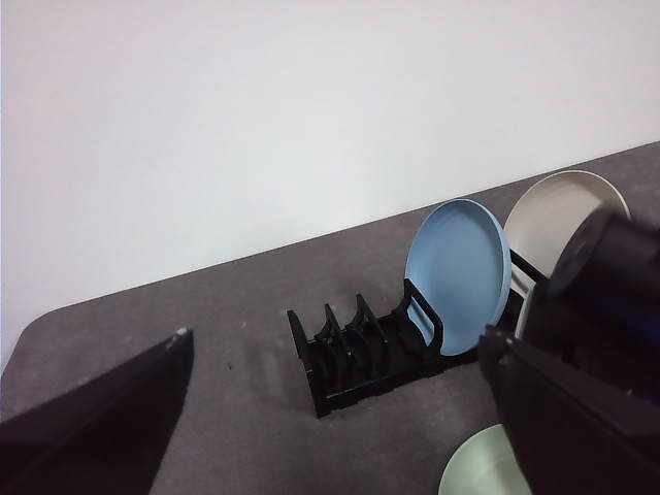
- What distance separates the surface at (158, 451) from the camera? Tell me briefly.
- The depth of the surface at (158, 451) is 110 millimetres.
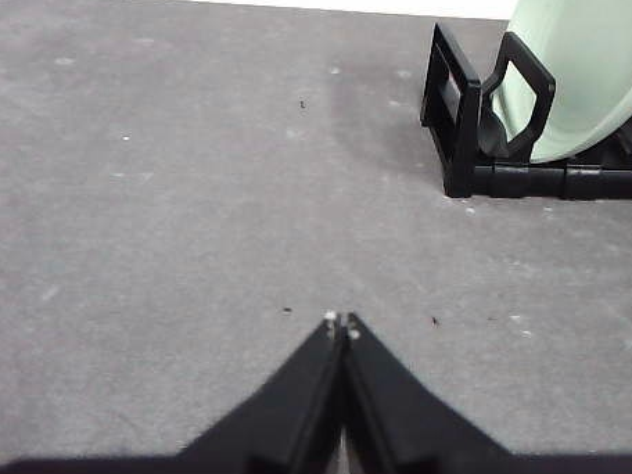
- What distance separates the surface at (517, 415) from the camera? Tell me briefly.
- The depth of the surface at (517, 415) is 263 millimetres.
